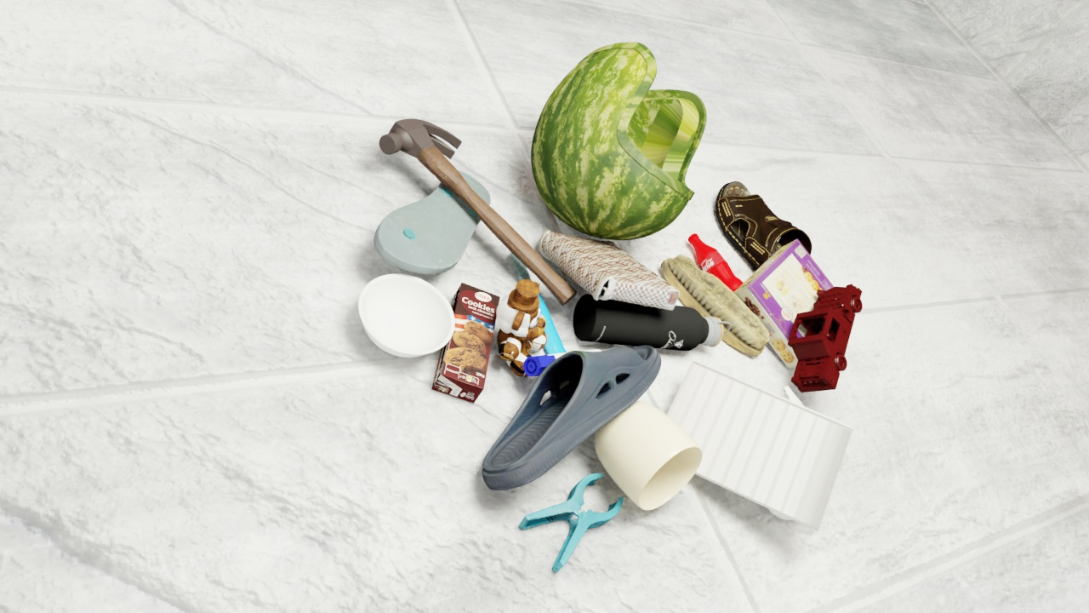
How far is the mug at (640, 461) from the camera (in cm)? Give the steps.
Edges: (615, 417), (679, 492)
Actual span parallel to the image plane ≈ 11.2 cm
Span in pixels = √((679 − 615)² + (492 − 417)²) = 99 px
Focal length ≈ 780 px
Depth = focal length × actual span ÷ span in pixels = 780 × 11.2 ÷ 99 = 88.2 cm
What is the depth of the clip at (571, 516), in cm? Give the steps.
Edges: (553, 565), (622, 504)
Actual span parallel to the image plane ≈ 9.8 cm
Span in pixels = √((622 − 553)² + (565 − 504)²) = 92 px
Depth = focal length × actual span ÷ span in pixels = 780 × 9.8 ÷ 92 = 83.1 cm
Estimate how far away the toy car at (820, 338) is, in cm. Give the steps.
Edges: (834, 287), (806, 392)
Actual span parallel to the image plane ≈ 15.4 cm
Span in pixels = √((834 − 806)² + (392 − 287)²) = 109 px
Depth = focal length × actual span ÷ span in pixels = 780 × 15.4 ÷ 109 = 110.2 cm
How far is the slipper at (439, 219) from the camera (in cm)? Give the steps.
Edges: (379, 254), (489, 194)
Actual span parallel to the image plane ≈ 15.9 cm
Span in pixels = √((489 − 379)² + (254 − 194)²) = 125 px
Depth = focal length × actual span ÷ span in pixels = 780 × 15.9 ÷ 125 = 99.2 cm
